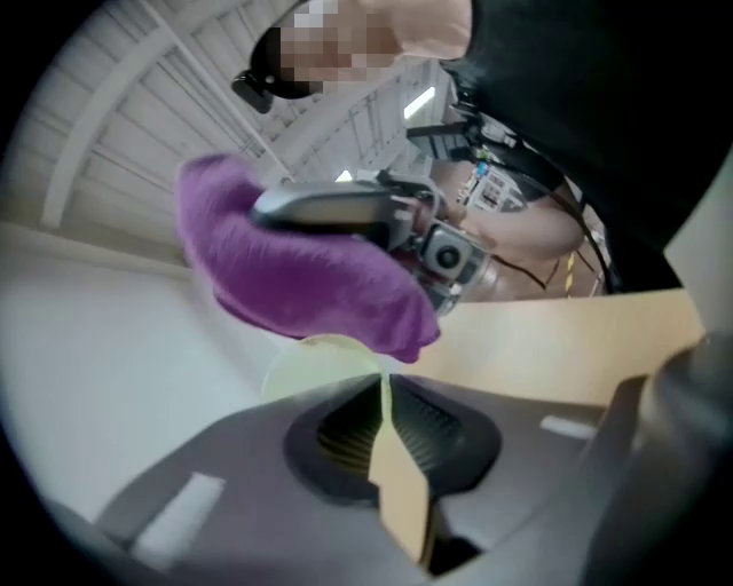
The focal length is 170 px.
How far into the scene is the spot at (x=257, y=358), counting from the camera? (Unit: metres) 0.938 m
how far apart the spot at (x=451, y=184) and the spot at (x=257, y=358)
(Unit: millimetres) 4166 mm
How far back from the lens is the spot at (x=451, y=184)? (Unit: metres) 3.130 m
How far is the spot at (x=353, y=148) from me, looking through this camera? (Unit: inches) 92.9 in
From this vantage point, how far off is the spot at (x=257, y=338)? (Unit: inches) 37.4 in
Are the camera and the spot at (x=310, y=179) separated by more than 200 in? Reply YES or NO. NO
